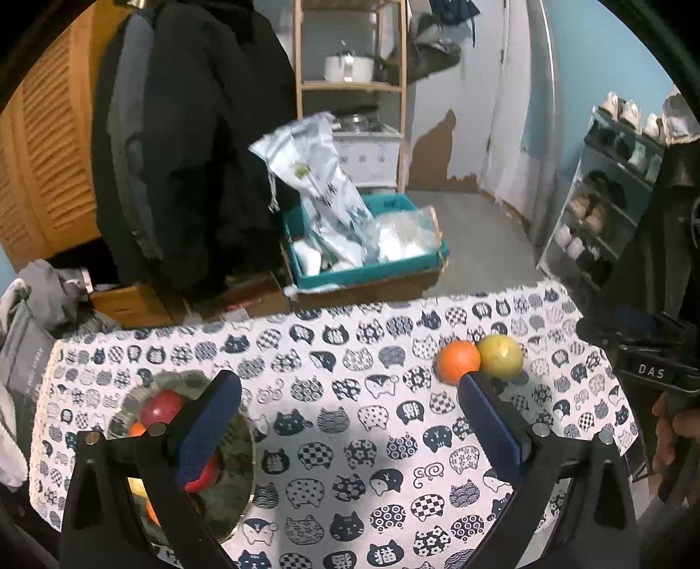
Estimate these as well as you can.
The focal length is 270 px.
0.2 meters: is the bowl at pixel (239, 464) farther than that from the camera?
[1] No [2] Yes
2
